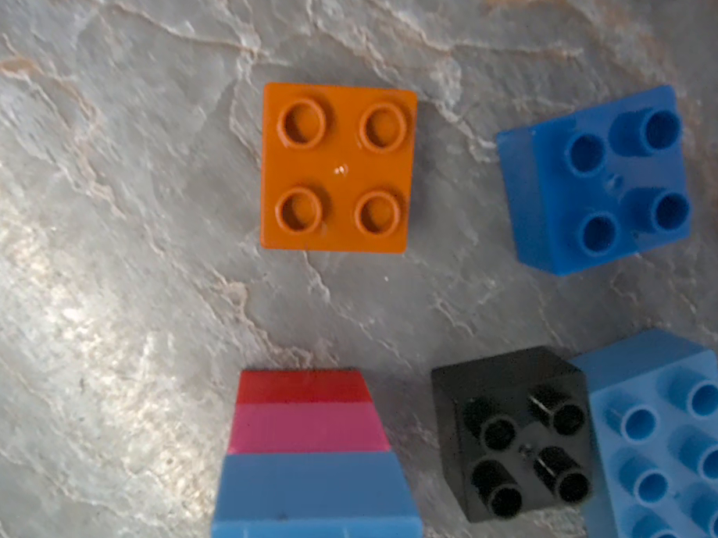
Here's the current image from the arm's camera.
From this vantage point, how far off is the blue square @ (598, 183)? -> 12.1 centimeters
depth of the black square @ (513, 433) -> 12.2 centimeters
In this picture, how far from the camera is the orange square @ (337, 167)? -> 10.9 centimeters
From where this photo was taken, how far away is the spot at pixel (241, 179)? -> 12.6 centimeters
